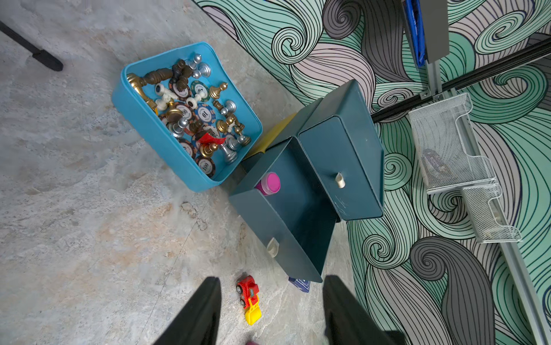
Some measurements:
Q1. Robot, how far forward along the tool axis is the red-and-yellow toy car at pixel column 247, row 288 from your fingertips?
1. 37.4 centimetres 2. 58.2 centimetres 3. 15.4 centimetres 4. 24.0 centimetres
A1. 3

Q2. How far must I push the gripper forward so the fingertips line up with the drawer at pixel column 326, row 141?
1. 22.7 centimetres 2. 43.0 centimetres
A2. 1

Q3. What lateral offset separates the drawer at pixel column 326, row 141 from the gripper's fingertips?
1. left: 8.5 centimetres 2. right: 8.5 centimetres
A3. 2

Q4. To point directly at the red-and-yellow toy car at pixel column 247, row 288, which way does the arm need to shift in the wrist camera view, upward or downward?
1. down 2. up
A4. 1

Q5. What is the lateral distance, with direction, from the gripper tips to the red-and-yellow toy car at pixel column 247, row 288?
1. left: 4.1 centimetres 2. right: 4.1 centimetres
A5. 1

